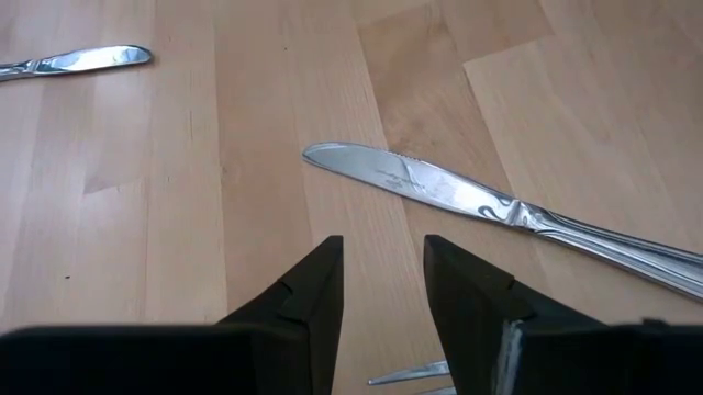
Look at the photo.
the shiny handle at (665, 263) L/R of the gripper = right
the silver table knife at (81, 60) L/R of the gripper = left
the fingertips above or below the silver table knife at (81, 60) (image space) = below
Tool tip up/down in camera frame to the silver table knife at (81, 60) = up
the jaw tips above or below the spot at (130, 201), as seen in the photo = below
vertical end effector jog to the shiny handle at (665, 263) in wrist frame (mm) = 13 down
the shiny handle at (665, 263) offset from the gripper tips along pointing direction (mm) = 17
